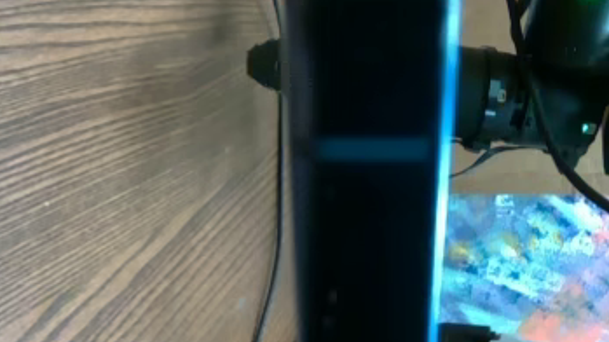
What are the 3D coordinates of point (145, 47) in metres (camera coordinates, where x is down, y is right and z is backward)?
(-0.075, -0.095, -0.353)

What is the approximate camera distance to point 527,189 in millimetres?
966

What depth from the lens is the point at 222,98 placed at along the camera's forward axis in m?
0.426

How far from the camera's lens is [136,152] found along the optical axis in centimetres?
34.8

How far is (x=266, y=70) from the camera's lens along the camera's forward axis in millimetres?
296

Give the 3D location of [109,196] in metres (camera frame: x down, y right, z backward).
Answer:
(0.014, -0.107, -0.329)

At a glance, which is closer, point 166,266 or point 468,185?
point 166,266

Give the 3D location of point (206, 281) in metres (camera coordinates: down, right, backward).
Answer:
(0.077, -0.067, -0.409)

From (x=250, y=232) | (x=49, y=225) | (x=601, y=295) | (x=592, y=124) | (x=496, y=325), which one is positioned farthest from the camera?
(x=496, y=325)

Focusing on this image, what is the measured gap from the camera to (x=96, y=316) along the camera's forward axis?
322 mm

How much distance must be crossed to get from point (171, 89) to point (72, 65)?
0.076m

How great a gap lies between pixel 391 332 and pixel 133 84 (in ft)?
1.035

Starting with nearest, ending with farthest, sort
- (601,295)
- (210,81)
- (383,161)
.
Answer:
(383,161), (210,81), (601,295)

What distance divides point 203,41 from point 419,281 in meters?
0.373

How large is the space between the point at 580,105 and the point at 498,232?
30.54 inches

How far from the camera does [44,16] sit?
291mm

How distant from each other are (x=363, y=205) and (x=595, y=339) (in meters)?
1.178

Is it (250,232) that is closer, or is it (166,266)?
(166,266)

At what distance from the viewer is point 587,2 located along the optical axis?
0.938 feet

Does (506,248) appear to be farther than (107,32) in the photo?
Yes

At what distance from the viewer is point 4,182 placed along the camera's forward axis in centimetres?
27.3

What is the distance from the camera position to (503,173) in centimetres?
97.4
